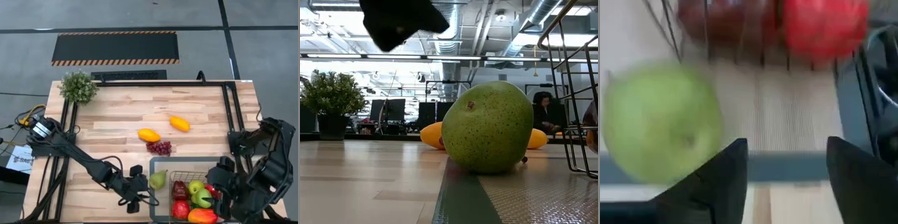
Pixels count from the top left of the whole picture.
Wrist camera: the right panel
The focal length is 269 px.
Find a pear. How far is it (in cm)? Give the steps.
Location: (660, 123)
Edges: (602, 123), (722, 123)
Span in the image = 722 - 602 = 120 px
Physical span ≈ 7.1 cm
Depth = focal length · physical span / span in the image = 269 · 7.1 / 120 = 15.9 cm
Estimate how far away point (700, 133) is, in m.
0.166
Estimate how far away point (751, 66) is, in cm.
26.0
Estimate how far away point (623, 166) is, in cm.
15.3
